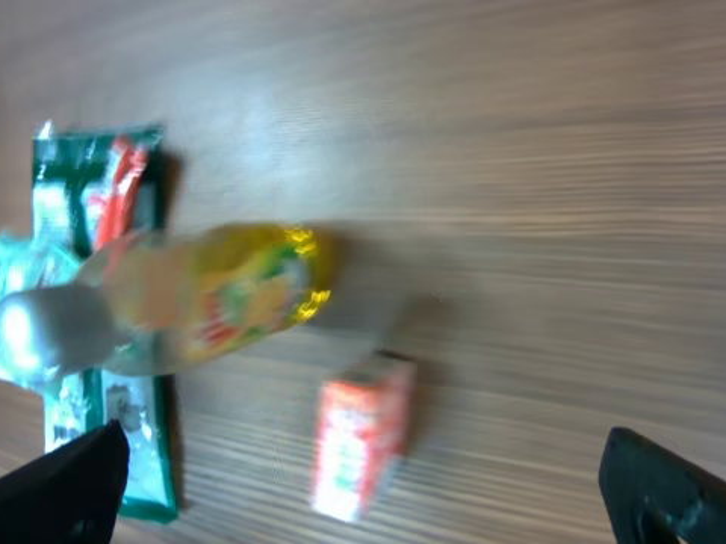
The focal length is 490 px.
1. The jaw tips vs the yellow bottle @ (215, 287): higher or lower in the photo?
lower
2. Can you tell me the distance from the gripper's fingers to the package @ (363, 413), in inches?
5.4 inches
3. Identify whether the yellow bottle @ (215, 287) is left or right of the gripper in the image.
left
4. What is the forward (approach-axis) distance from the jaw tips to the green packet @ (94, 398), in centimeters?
22.9 centimeters
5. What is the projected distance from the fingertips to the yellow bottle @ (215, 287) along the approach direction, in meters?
0.111 meters
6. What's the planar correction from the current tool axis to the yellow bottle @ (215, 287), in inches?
left 2.5 inches, then down 0.8 inches
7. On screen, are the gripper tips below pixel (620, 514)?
no
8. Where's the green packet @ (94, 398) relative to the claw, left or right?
left
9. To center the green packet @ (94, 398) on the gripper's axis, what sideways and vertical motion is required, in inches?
left 8.3 inches, then down 6.9 inches
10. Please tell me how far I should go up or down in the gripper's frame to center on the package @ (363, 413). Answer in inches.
down 3.3 inches
